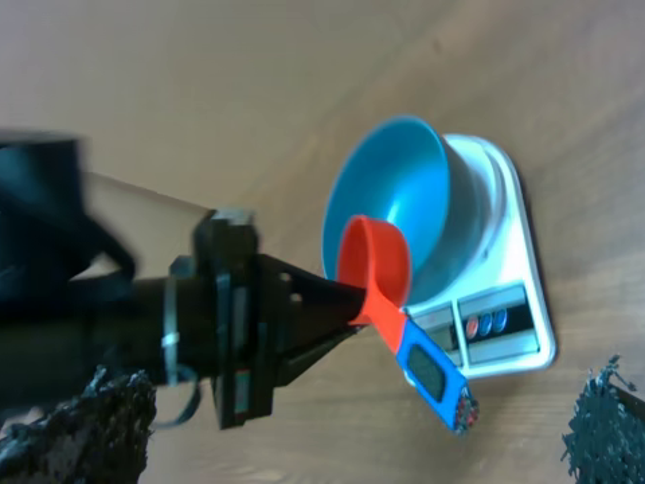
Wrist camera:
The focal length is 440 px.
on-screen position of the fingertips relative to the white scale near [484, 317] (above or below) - below
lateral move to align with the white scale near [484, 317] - 9 cm right
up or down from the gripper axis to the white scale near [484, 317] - down
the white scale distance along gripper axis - 23 cm
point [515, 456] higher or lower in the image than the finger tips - lower
